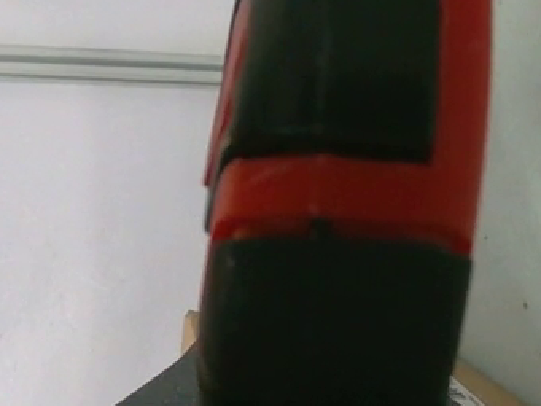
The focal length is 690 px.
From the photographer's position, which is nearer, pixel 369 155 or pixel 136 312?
pixel 369 155

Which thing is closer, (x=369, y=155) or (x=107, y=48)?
(x=369, y=155)

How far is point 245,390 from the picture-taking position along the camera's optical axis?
4.8 centimetres

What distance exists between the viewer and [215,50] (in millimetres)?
814

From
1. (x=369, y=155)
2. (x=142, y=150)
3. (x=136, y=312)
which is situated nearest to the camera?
(x=369, y=155)

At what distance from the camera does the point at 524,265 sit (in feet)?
0.828

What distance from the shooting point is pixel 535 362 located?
24.2 centimetres

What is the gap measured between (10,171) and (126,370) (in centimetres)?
26.0

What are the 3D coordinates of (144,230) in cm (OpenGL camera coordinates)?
(-14.4, -3.2, -78.8)

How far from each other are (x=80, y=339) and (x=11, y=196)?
0.179 metres

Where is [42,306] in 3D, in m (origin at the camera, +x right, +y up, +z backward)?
(-0.247, -0.113, -0.743)

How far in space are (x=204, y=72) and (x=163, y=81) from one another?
0.052 metres

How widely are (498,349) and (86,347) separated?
1.840ft

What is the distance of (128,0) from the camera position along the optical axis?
2.340ft

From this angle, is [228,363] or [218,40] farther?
[218,40]

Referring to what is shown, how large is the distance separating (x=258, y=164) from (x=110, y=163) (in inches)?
30.76

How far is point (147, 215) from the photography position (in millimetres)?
794

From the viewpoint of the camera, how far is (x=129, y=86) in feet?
2.752

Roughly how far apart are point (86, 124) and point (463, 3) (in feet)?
2.638

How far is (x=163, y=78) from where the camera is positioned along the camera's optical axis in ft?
2.757

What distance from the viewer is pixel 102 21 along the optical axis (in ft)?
2.468

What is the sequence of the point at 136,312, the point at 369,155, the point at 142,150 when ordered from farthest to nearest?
the point at 142,150, the point at 136,312, the point at 369,155

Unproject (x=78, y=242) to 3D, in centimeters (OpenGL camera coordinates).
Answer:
(-21.4, -4.5, -77.1)
